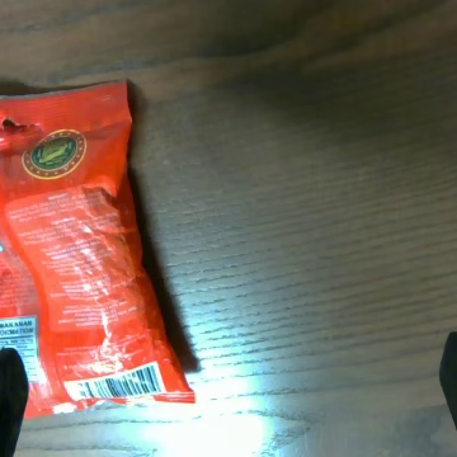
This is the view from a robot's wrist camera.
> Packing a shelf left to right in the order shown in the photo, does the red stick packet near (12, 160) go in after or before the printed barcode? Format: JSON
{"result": "before"}
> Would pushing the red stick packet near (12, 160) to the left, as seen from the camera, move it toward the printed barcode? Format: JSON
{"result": "no"}
